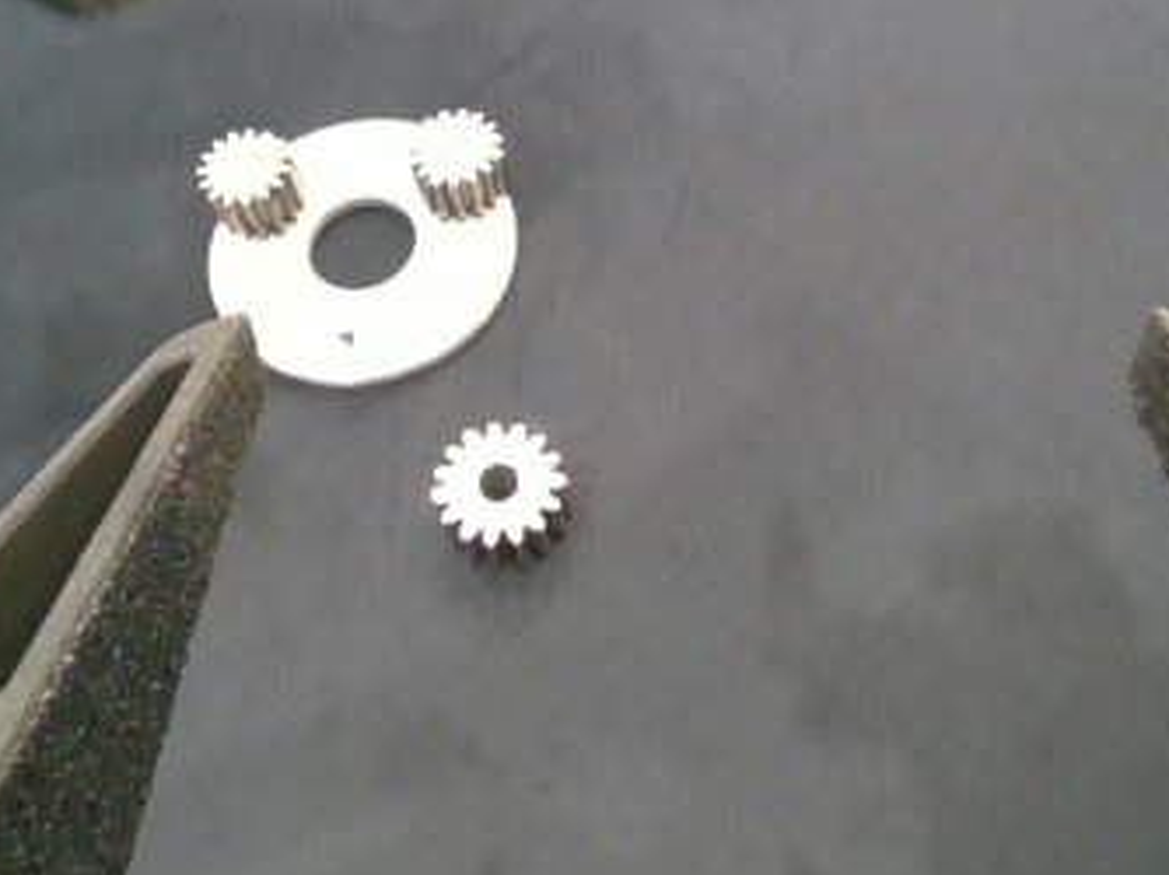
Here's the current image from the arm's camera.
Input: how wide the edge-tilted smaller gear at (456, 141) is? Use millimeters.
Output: Just about 38 mm.
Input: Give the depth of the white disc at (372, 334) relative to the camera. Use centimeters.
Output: Close to 48.6 cm.
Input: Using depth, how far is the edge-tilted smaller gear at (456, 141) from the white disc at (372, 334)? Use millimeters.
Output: Approximately 90 mm.
